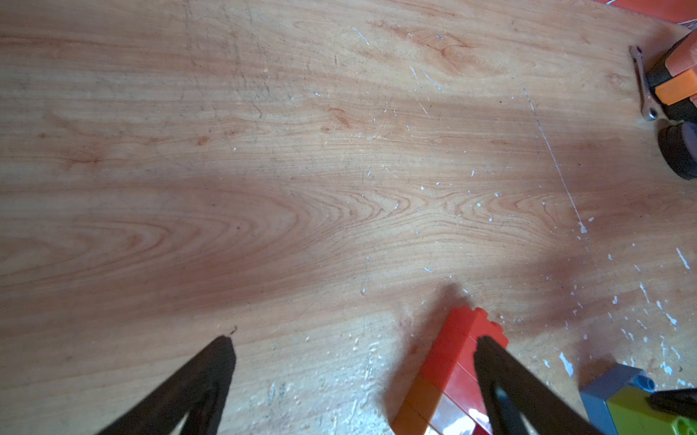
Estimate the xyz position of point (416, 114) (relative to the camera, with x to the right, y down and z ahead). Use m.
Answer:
(0.066, -0.093, 0.250)

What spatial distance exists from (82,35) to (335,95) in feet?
0.630

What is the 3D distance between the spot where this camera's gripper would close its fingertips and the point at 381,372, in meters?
0.107

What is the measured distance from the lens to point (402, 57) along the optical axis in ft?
0.866

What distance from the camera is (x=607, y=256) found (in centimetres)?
27.6

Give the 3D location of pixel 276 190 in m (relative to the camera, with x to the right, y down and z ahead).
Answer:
(-0.060, -0.015, 0.192)

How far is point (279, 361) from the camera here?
164mm

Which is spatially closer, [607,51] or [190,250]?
[190,250]

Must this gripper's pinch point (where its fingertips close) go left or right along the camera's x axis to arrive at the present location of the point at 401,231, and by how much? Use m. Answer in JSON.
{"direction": "right", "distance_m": 0.043}

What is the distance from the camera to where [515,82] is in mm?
307

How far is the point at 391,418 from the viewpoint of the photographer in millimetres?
175

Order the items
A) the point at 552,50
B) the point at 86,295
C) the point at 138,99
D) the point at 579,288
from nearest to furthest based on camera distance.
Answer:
the point at 86,295 < the point at 138,99 < the point at 579,288 < the point at 552,50

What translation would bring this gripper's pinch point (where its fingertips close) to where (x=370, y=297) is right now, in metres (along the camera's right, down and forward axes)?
(0.014, 0.013, 0.096)

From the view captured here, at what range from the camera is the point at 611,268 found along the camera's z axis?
0.895 feet

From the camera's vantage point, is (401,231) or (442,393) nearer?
(442,393)

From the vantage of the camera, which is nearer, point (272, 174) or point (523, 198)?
point (272, 174)

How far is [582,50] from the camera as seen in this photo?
37.2 centimetres

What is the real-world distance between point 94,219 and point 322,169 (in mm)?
154

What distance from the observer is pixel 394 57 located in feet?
0.858

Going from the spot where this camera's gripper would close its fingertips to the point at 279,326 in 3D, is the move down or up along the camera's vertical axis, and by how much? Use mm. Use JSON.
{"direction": "down", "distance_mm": 25}

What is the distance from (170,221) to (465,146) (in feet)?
0.886

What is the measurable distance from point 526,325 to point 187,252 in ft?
0.943

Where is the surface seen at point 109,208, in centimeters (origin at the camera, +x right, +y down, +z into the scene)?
(-15.9, -0.1, 15.9)

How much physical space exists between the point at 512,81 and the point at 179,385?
39.7 centimetres

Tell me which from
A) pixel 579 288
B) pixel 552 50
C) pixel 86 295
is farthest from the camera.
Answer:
pixel 552 50

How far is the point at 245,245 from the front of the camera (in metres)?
0.176

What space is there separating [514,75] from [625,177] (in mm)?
197
